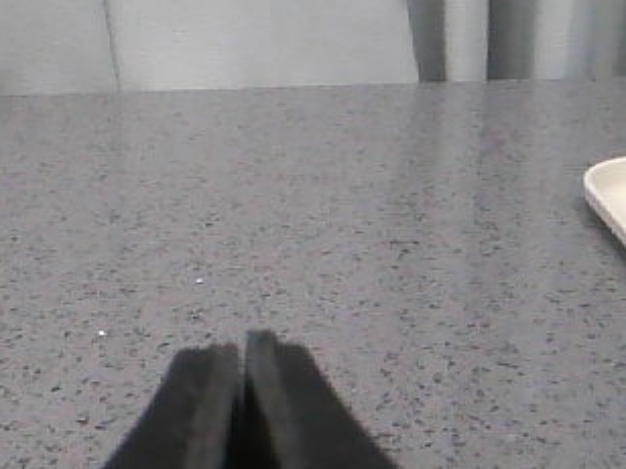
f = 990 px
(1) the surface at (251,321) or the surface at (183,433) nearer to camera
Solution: surface at (183,433)
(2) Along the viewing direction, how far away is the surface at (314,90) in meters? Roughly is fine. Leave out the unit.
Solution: 0.62
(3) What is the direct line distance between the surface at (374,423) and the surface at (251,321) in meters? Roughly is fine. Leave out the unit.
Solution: 0.07
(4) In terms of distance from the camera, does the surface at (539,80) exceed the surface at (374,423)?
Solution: yes
